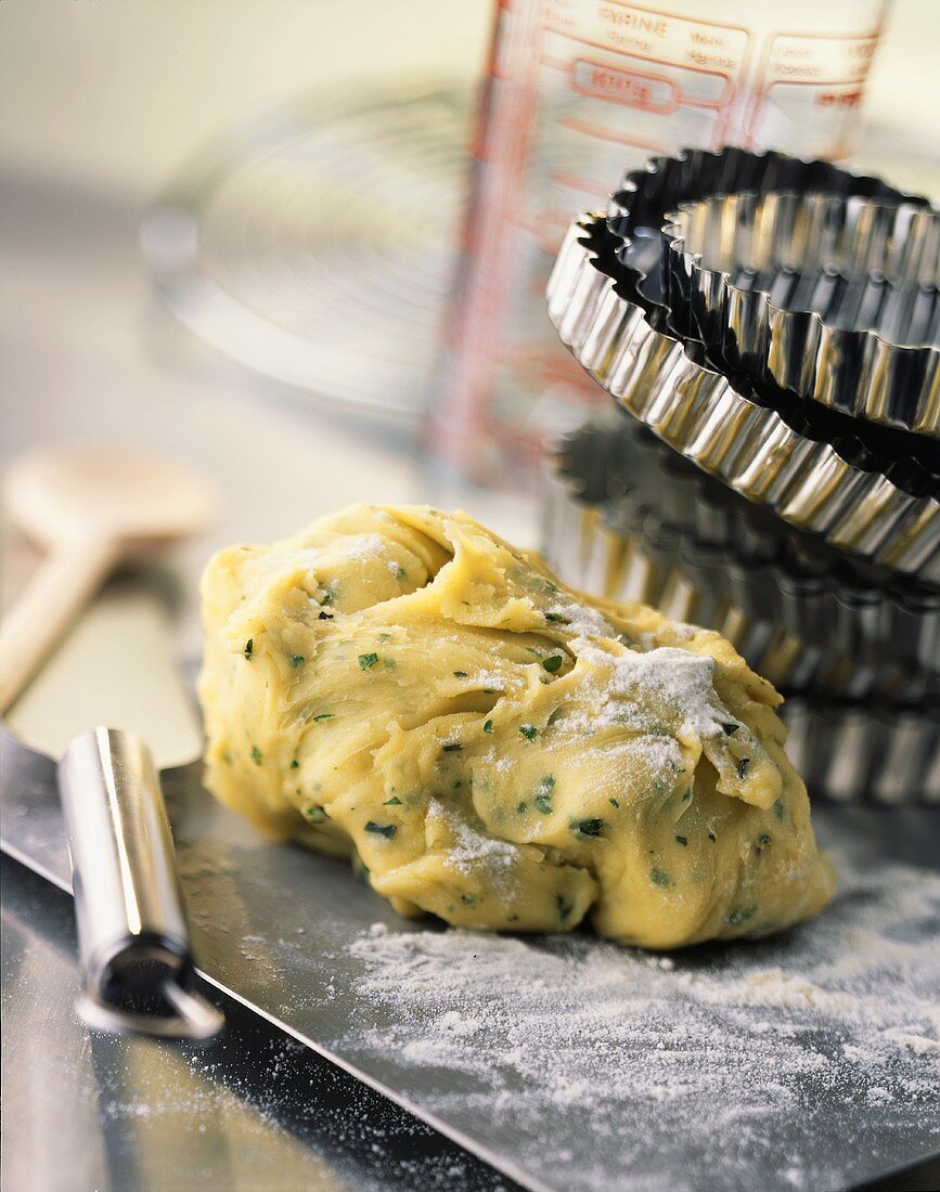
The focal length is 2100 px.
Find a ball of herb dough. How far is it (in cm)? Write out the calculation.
Location: (500, 739)
Opposite edges: (204, 616), (829, 872)
Apparent size = sqrt((829 - 204)^2 + (872 - 616)^2) = 675 px
Physical size: about 16.0 cm
Depth = focal length * physical size / apparent size = 2100 * 16.0 / 675 = 49.8 cm
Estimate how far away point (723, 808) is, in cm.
49.9
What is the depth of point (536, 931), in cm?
50.7
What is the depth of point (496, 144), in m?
0.699
